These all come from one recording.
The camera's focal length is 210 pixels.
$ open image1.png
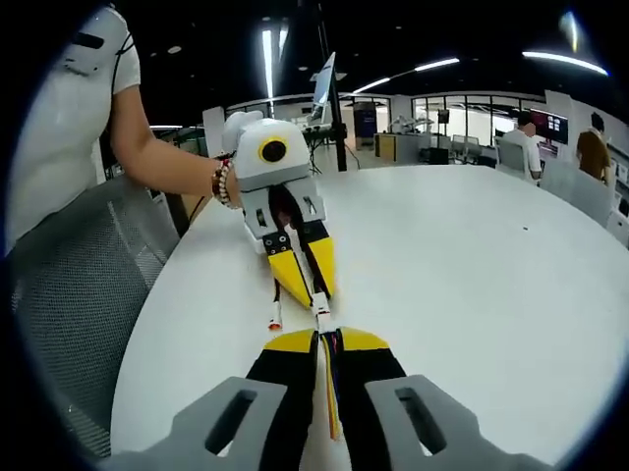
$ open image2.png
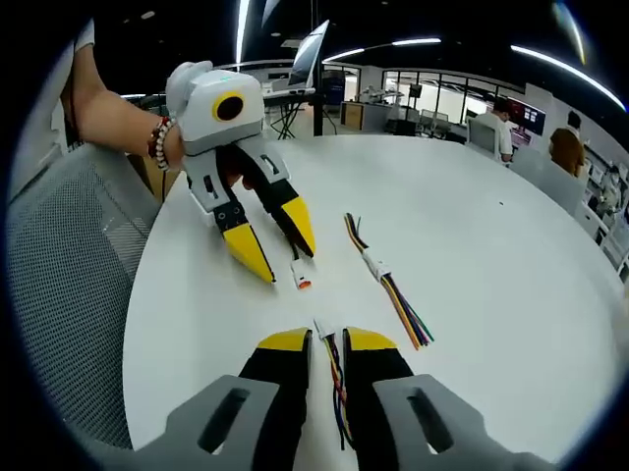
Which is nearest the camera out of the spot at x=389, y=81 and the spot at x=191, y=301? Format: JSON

{"result": "spot at x=191, y=301"}

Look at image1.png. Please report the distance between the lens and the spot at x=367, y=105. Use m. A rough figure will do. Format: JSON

{"result_m": 5.1}

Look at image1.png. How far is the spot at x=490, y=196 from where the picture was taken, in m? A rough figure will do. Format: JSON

{"result_m": 0.4}

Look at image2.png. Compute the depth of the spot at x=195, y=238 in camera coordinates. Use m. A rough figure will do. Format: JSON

{"result_m": 0.2}

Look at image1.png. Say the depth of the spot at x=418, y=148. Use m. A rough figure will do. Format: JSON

{"result_m": 4.4}

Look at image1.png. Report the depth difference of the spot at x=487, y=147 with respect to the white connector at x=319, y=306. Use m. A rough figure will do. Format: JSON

{"result_m": 3.0}

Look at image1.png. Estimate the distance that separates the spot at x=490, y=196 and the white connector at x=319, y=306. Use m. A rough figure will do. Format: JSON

{"result_m": 0.5}

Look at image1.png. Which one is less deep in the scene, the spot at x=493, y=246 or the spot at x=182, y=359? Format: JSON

{"result": "spot at x=182, y=359"}

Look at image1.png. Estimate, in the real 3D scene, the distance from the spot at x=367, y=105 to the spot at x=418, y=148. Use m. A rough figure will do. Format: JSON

{"result_m": 2.1}

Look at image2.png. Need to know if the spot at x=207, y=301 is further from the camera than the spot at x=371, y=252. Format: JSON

{"result": false}

